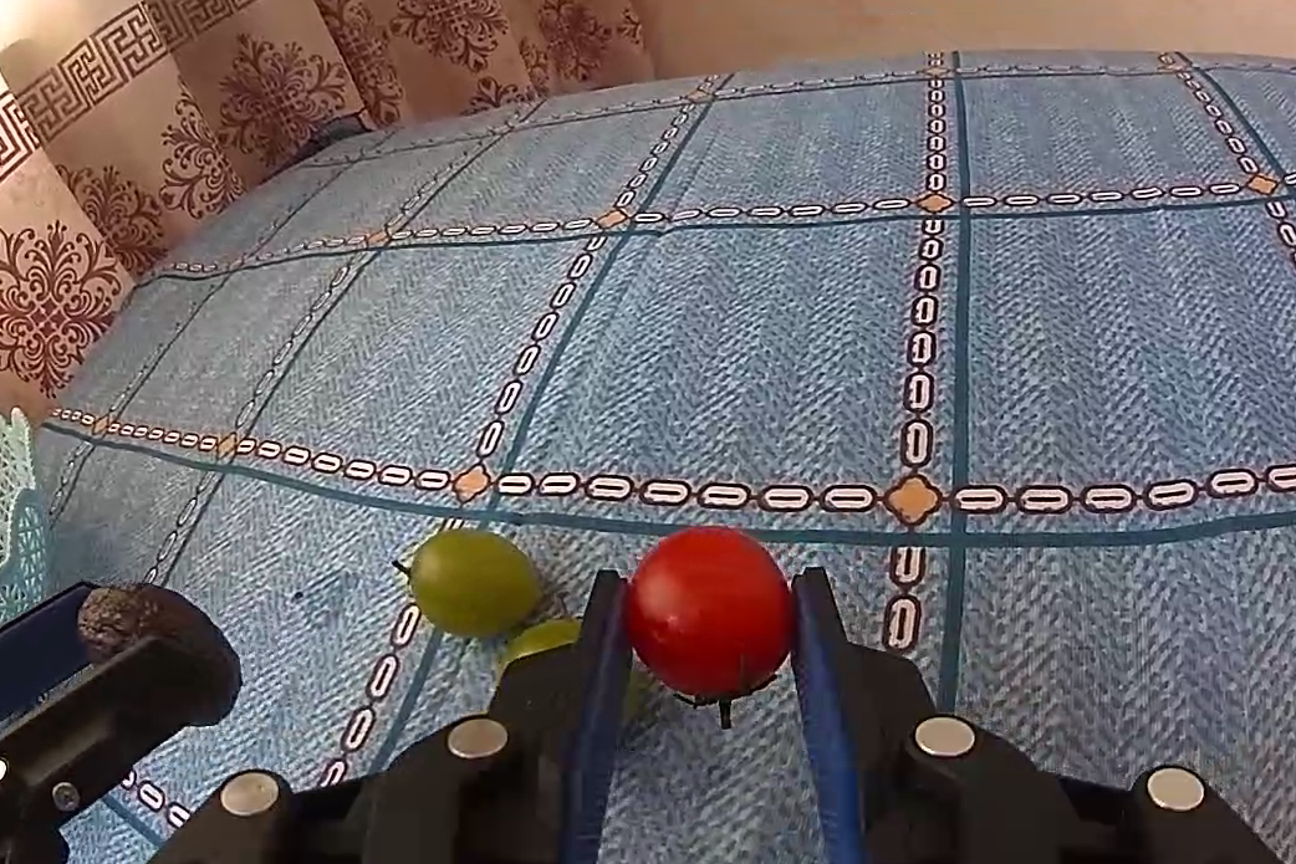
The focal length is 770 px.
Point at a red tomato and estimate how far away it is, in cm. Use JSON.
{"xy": [707, 596], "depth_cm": 11.2}
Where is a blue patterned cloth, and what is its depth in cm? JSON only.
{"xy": [1239, 422], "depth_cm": 15.8}
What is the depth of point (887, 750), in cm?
8.0
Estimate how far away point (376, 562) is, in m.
0.207
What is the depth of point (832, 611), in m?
0.108
